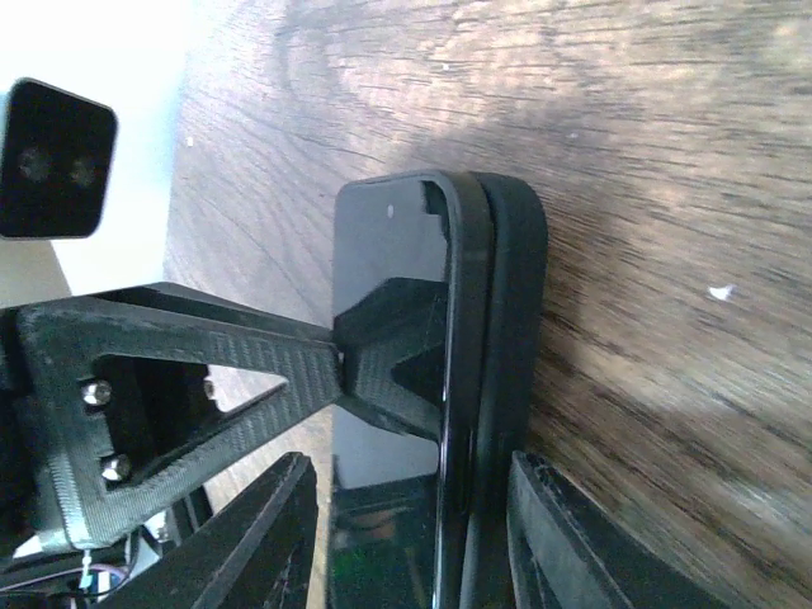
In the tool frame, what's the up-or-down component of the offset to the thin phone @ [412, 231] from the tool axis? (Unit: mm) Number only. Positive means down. -41
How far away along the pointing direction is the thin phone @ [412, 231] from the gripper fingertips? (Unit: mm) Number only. 29
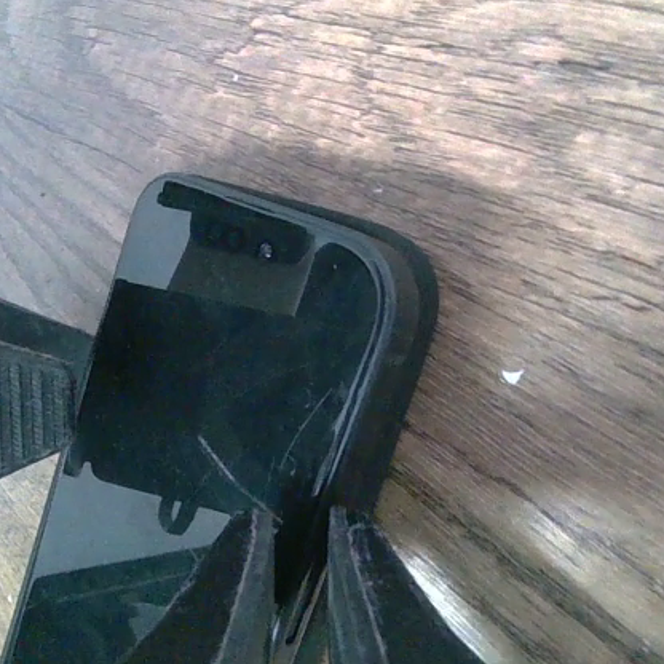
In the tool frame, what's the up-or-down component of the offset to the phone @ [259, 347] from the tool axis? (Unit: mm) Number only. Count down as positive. -26
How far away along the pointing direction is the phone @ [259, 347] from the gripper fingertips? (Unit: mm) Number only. 17
